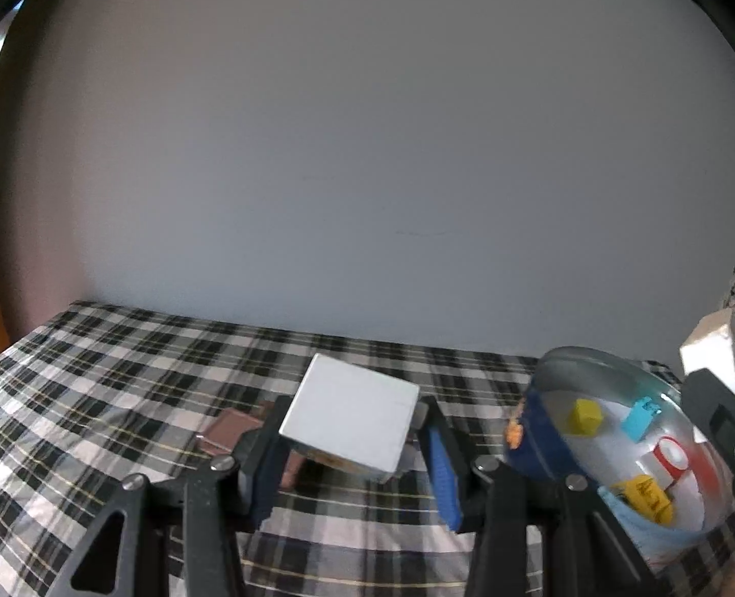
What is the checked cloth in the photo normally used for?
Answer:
It is normally used to cover and protect a table.
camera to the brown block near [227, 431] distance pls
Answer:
That's 19.0 cm.
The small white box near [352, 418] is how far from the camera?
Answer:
9.1 cm, roughly.
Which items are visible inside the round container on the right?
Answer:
The container holds two yellow objects, a light blue object, and a red and white object.
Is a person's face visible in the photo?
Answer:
No, it is not.
